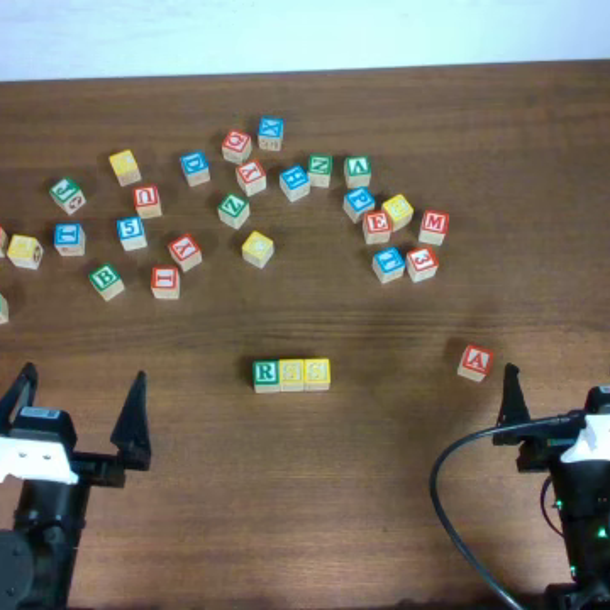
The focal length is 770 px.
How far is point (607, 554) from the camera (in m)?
0.62
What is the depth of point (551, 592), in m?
0.72
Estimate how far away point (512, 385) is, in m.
0.74
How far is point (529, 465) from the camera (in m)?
0.74
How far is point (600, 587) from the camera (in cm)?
62.8
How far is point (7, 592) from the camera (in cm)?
55.4
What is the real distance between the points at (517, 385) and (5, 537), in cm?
47.1
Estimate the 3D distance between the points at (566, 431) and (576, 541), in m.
0.10
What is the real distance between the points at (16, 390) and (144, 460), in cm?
13.3
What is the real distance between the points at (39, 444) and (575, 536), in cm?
47.2
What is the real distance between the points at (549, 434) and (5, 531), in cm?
46.8
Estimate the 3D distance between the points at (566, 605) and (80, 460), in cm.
44.5
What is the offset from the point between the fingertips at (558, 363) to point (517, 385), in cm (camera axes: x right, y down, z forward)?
-5.0, 1.9, -3.1
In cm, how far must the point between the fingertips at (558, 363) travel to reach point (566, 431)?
9.1
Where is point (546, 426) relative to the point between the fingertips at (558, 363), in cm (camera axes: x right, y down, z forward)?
-3.4, 5.2, -6.6
